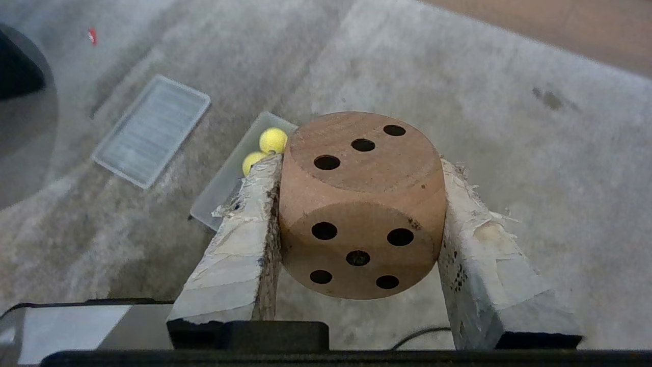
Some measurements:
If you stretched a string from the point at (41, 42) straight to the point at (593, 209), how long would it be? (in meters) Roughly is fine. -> 1.49 meters
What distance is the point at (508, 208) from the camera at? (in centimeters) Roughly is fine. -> 68 centimeters
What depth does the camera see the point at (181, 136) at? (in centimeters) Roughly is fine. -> 80 centimeters
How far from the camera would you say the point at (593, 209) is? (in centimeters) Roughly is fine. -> 68 centimeters
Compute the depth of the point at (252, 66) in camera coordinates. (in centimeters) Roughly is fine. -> 86 centimeters
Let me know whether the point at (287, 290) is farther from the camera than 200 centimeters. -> No
